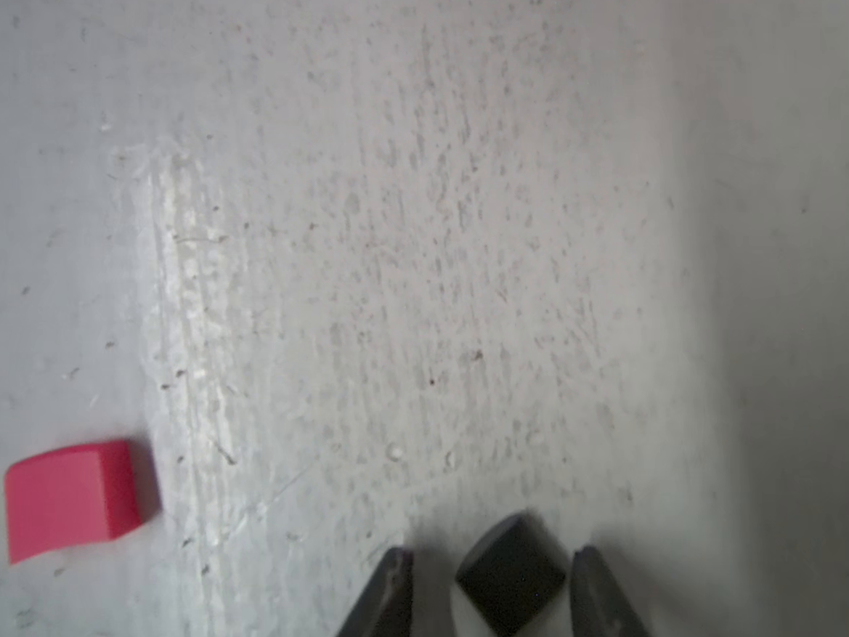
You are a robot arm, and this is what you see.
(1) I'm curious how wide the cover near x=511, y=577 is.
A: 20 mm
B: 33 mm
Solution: A: 20 mm
